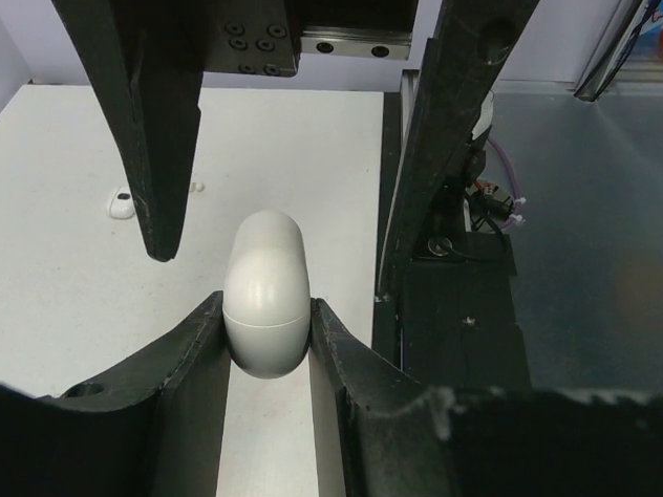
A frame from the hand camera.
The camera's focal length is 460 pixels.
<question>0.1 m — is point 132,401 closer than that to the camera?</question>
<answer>Yep.</answer>
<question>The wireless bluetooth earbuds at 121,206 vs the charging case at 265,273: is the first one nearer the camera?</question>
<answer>Nope.</answer>
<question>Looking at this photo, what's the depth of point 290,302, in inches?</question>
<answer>That's 4.6 in.</answer>
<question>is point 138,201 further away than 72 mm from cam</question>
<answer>Yep.</answer>
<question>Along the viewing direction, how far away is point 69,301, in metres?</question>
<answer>Somewhere near 0.553 m.</answer>
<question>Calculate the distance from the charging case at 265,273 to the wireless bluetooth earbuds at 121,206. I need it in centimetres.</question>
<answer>They're about 58.4 cm apart.</answer>
